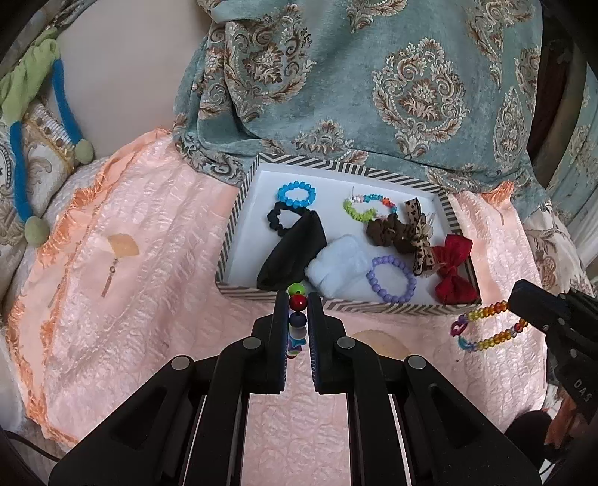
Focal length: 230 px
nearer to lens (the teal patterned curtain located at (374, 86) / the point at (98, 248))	point at (98, 248)
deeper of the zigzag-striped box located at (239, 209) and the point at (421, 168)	point at (421, 168)
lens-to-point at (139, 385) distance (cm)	15.2
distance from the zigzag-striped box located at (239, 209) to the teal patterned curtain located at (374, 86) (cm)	32.3
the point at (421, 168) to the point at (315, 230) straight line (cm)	31.3
